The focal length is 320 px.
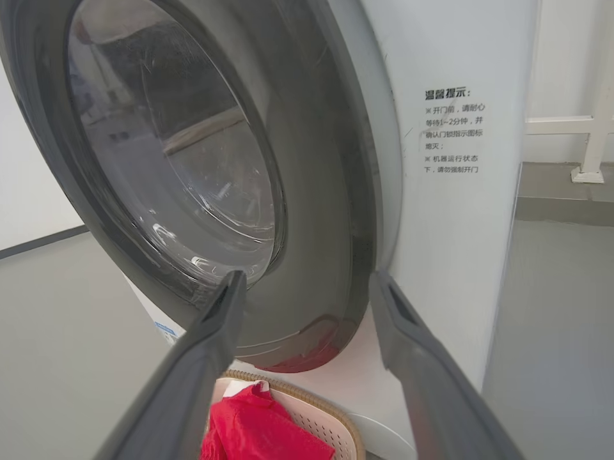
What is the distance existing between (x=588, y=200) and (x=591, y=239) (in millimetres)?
96

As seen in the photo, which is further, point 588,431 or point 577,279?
point 577,279

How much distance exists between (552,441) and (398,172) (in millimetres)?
498

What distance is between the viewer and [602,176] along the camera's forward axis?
2.507ft

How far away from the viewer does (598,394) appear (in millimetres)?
467

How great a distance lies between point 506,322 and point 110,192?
708mm

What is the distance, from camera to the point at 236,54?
0.147 metres

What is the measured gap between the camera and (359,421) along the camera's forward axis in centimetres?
36.1

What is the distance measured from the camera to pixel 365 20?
154 mm

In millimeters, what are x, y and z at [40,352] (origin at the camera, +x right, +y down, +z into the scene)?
(-694, 322, 772)

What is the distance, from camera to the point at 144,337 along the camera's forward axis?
764 mm

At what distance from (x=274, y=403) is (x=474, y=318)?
31.3 cm

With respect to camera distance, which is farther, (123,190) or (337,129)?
(123,190)

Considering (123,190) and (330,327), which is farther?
(123,190)

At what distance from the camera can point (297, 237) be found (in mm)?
200

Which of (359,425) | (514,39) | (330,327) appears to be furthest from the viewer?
(359,425)

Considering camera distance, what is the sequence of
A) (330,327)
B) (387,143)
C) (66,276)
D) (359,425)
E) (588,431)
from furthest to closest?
(66,276), (588,431), (359,425), (330,327), (387,143)

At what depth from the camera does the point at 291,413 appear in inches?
16.07

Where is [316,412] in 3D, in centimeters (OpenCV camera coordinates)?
(1.1, 22.4, 38.2)

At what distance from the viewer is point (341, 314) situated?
0.709 feet

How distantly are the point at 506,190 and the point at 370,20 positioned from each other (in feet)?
0.364

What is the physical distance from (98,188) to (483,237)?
43.5 centimetres

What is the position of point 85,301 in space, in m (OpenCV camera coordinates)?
(-0.694, 0.226, 0.948)
